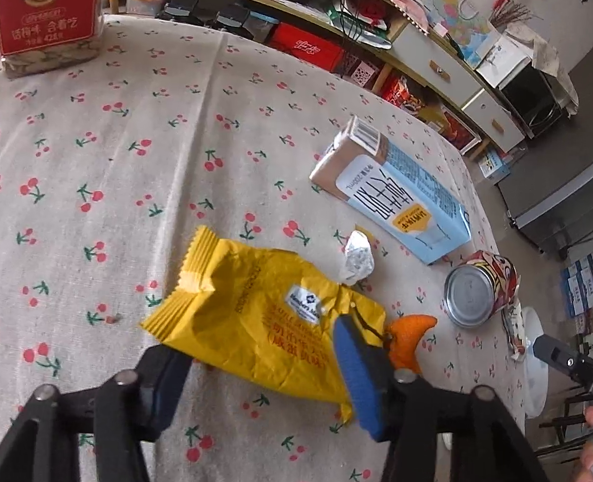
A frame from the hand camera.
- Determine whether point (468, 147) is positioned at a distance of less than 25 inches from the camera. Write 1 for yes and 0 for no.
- 0
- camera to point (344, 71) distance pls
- Roughly 42.4 inches.
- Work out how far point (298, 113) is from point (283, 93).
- Roughly 1.0 inches.
